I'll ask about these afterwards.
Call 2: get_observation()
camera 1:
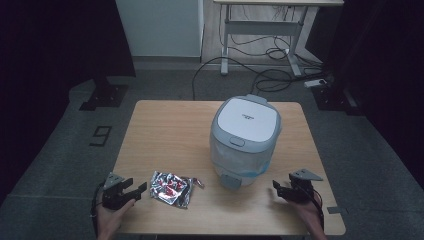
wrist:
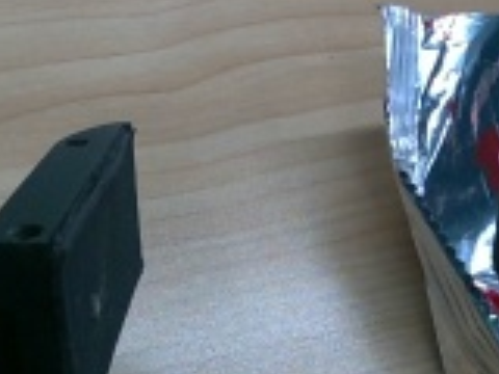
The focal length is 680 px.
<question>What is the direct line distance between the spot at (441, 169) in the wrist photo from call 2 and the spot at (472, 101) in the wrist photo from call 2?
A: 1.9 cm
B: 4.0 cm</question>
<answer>A</answer>
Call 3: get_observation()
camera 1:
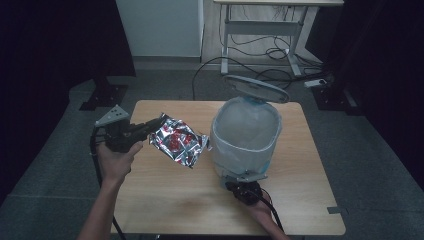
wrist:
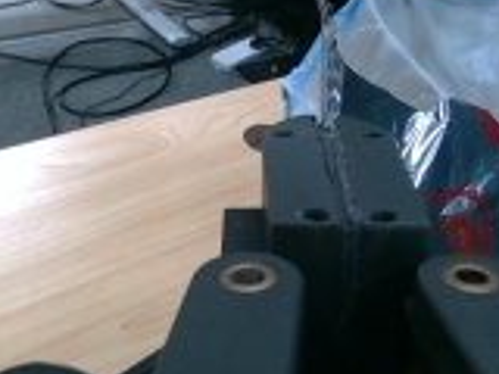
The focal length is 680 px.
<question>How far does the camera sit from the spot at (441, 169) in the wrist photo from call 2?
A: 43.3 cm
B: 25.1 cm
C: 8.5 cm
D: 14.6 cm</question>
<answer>D</answer>
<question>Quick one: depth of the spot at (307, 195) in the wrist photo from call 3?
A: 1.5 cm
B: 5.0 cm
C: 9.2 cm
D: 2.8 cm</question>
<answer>C</answer>
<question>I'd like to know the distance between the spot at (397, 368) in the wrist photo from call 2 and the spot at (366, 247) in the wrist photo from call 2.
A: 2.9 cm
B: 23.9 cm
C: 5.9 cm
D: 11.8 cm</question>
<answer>A</answer>
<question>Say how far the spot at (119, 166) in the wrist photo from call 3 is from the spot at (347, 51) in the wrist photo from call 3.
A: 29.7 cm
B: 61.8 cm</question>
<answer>A</answer>
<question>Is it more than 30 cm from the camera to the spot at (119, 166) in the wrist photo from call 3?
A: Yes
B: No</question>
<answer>A</answer>
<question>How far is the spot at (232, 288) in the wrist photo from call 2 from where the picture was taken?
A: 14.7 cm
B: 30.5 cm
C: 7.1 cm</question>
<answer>A</answer>
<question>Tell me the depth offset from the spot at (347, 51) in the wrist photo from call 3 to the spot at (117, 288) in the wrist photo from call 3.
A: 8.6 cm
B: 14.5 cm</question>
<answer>B</answer>
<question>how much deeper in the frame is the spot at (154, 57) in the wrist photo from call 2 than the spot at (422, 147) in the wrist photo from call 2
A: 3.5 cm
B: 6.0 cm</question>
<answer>A</answer>
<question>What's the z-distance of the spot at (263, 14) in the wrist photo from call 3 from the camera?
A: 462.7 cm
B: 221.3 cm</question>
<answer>B</answer>
